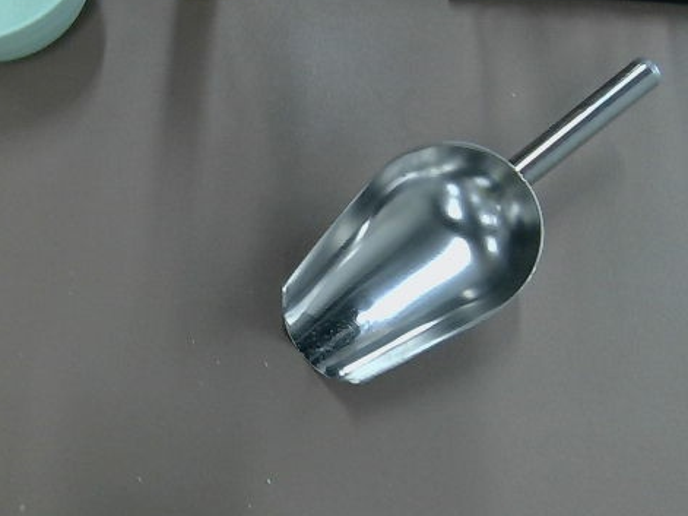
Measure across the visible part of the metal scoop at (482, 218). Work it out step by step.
Actual size ≈ 8.9 cm
Endpoints: (443, 143), (519, 289)
Apparent size = √((519 - 443)² + (289 - 143)²) = 165 px
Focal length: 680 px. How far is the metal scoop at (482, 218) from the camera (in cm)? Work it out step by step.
Distance = focal length · actual size / apparent size = 680 · 8.9 / 165 = 36.7 cm
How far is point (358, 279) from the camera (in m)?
0.37
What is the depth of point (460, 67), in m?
0.43
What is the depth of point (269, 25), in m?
0.44
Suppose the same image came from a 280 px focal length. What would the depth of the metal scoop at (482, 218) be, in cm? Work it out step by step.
Distance = focal length · actual size / apparent size = 280 · 8.9 / 165 = 15.1 cm
